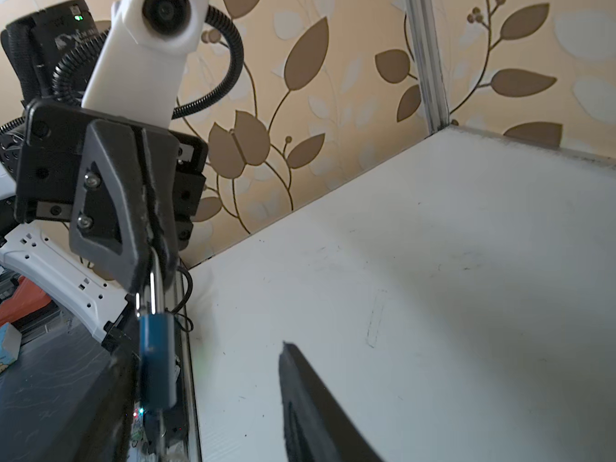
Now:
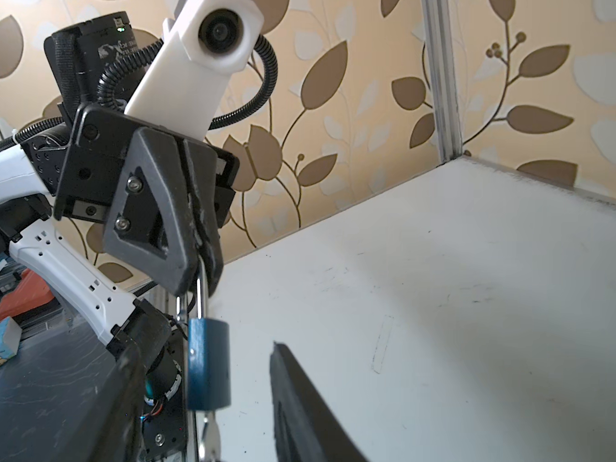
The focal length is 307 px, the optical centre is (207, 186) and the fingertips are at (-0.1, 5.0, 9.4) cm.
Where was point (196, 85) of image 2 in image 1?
[148, 70]
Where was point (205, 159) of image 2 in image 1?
[165, 147]
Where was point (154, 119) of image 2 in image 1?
[112, 110]
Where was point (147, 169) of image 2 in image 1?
[101, 163]
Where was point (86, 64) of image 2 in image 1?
[44, 56]
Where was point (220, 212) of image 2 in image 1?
[190, 201]
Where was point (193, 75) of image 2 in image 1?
[143, 59]
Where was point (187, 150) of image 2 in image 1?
[144, 140]
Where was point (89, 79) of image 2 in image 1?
[48, 72]
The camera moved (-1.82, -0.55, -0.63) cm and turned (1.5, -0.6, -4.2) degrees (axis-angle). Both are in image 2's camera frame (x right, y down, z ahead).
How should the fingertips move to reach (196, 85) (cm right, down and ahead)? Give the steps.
Match in image 1: (148, 70)
Lens distortion: small
Corrected for the turn = (148, 70) rotated by (-1.5, 0.6, 4.2) degrees = (160, 75)
Disparity in x = 160 - 196 = -36 px
Pixels from centre = 160 - 207 = -47 px
Depth = (focal length * move right - pixels from centre * move ahead) / disparity = (307 * (-1.82) - (-47) * (-0.63)) / (-36) = (-558.74 - 29.61) / (-36) = -588.35 / (-36) = 16.3 cm
Right of the camera ≈ -0.6 cm
Down from the camera ≈ -5.1 cm
Offset = (right, down, depth) - fingertips = (-0.6, -5.1, 16.3) - (-0.1, 5.0, 9.4) = (-0.5, -10.1, 6.9) cm
Between the fingers? no
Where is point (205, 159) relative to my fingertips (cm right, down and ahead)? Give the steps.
Match in image 1: (165, 147)
Lens distortion: small
Corrected for the turn = (165, 147) rotated by (-1.5, 0.6, 4.2) degrees = (171, 152)
Disparity in x = 171 - 205 = -34 px
Pixels from centre = 171 - 207 = -36 px
Depth = (focal length * move right - pixels from centre * move ahead) / disparity = (307 * (-1.82) - (-36) * (-0.63)) / (-34) = (-558.74 - 22.68) / (-34) = -581.42 / (-34) = 17.1 cm
Right of the camera = (x - centre x) * depth / focal length = (205 - 207) * 17.1 / 307 = -0.1 cm
Down from the camera = (y - centre y) * depth / focal length = (159 - 186) * 17.1 / 307 = -1.5 cm
Offset = (right, down, depth) - fingertips = (-0.1, -1.5, 17.1) - (-0.1, 5.0, 9.4) = (0.0, -6.5, 7.7) cm
Between the fingers? no
